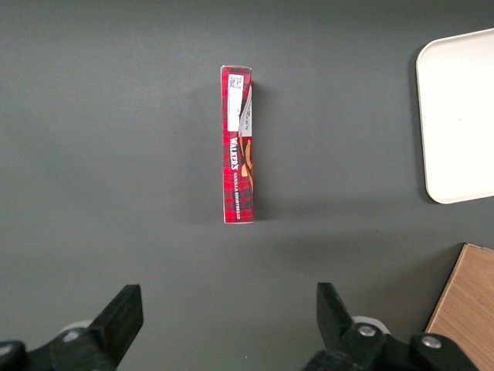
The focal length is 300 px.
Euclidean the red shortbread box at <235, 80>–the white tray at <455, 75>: 36.4 cm.
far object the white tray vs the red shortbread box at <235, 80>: The white tray.
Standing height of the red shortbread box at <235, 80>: 10.9 cm.
